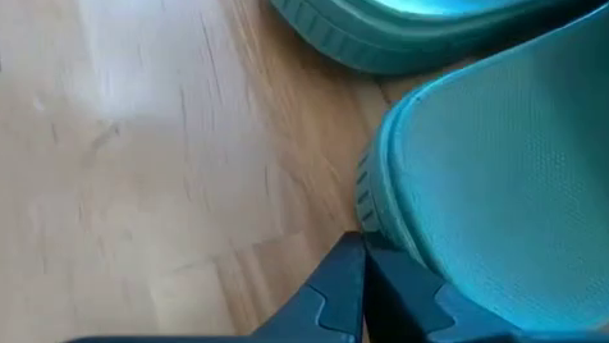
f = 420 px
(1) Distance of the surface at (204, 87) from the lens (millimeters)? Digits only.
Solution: 134
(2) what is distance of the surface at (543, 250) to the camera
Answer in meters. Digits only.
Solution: 0.107
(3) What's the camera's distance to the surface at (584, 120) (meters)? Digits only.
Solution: 0.125
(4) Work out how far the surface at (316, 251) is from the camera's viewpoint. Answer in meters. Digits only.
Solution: 0.120
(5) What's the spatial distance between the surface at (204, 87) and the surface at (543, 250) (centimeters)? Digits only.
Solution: 11.0
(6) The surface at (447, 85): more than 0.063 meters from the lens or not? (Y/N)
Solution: Y
